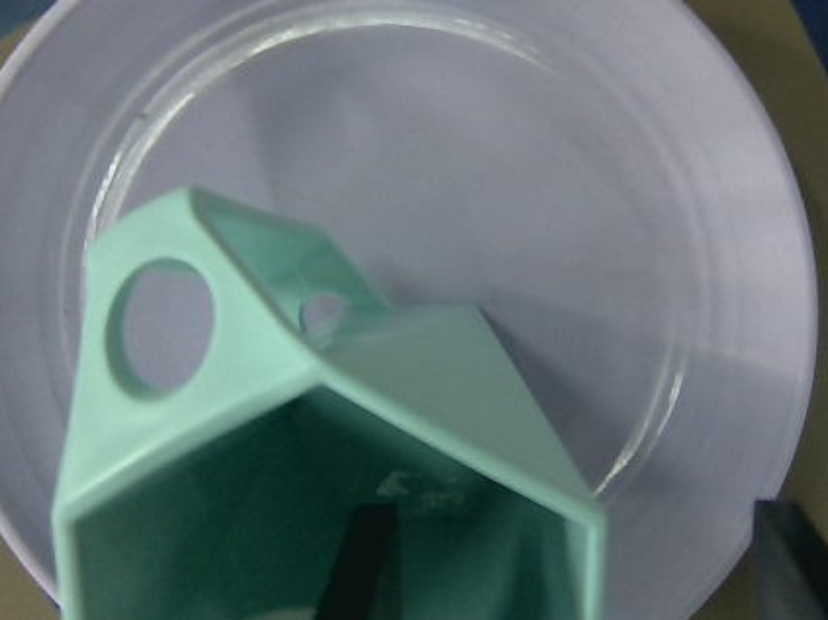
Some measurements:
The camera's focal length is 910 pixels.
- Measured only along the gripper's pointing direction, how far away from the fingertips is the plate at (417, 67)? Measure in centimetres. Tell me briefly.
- Approx. 9.4 centimeters.
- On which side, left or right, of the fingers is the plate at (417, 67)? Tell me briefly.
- Left, no doubt.
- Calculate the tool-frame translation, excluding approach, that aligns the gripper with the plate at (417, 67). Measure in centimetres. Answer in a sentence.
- Shift 3.6 centimeters to the left and 9.0 centimeters up.
